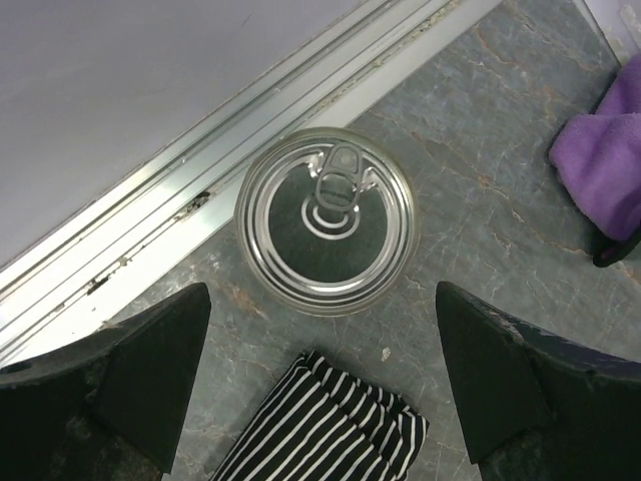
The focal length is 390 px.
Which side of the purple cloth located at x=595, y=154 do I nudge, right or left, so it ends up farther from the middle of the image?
left
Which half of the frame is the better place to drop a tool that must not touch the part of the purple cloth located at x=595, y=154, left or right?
left
